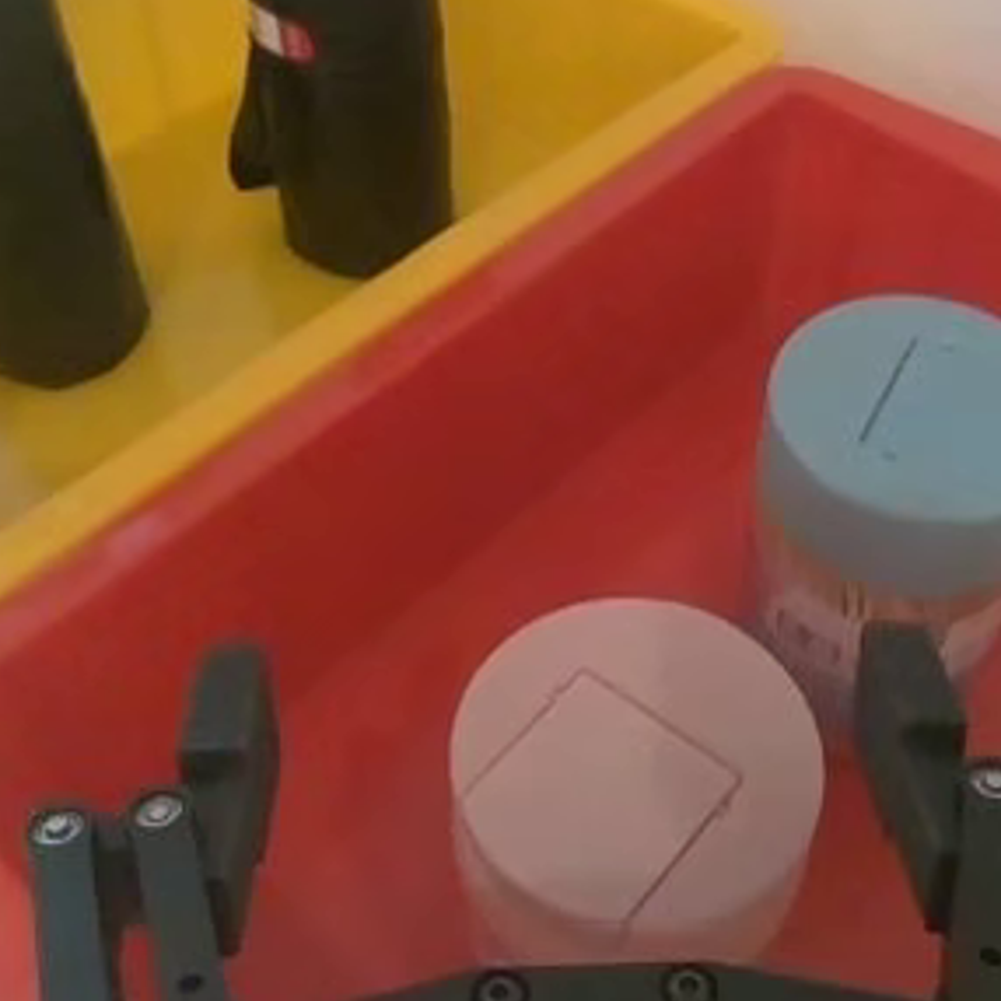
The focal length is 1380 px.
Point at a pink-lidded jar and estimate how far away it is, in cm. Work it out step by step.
Location: (631, 768)
Edge pixels: (453, 778), (824, 778)
Apparent size = 824 - 453 = 371 px
Real size: about 4.7 cm
Distance from the camera = focal length * real size / apparent size = 1380 * 4.7 / 371 = 17.5 cm
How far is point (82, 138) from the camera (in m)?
0.300
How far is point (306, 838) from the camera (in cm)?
25.8
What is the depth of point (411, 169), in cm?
33.7
